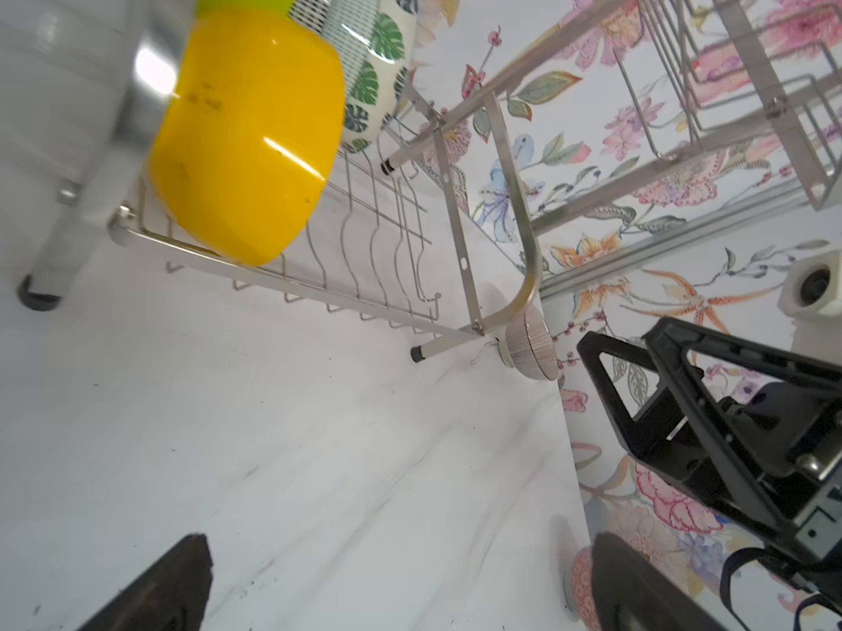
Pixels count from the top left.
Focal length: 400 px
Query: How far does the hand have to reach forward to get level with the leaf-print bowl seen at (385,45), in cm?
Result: 24.6 centimetres.
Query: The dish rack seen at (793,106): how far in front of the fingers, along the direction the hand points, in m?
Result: 0.230 metres.
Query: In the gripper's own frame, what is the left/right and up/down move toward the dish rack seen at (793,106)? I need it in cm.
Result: 26.1 centimetres to the right / 9.6 centimetres up.
